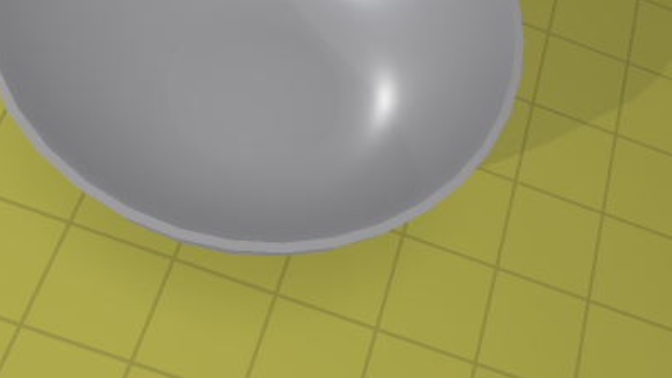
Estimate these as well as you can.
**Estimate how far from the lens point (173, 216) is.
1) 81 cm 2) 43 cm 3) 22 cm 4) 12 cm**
3

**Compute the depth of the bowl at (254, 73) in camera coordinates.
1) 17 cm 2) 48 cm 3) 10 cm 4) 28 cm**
4

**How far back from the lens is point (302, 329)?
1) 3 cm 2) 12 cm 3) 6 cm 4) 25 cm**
4

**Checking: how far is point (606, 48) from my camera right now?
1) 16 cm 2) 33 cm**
2

